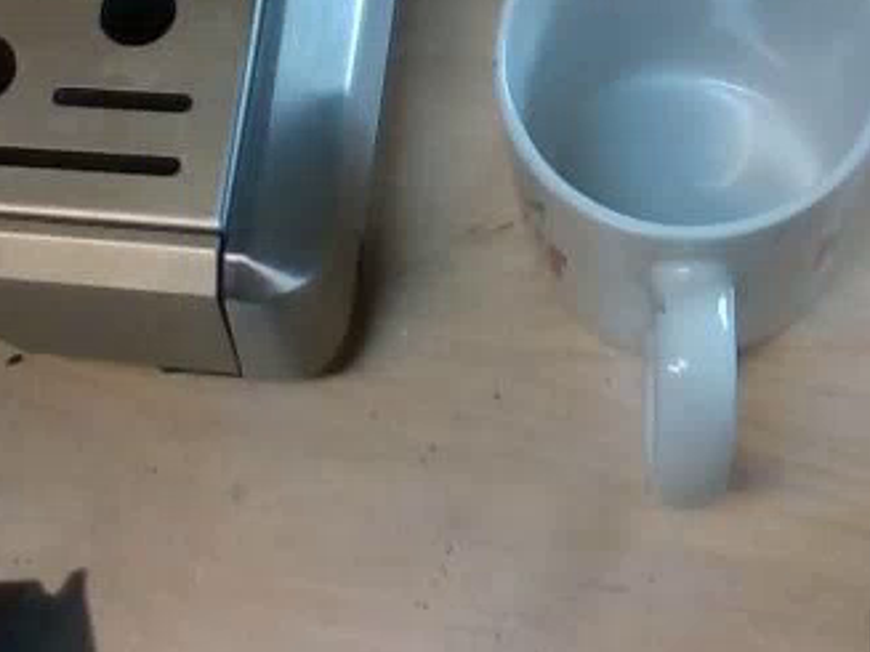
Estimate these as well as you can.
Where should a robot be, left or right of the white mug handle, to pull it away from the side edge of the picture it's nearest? left
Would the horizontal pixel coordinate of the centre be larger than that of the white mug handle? no
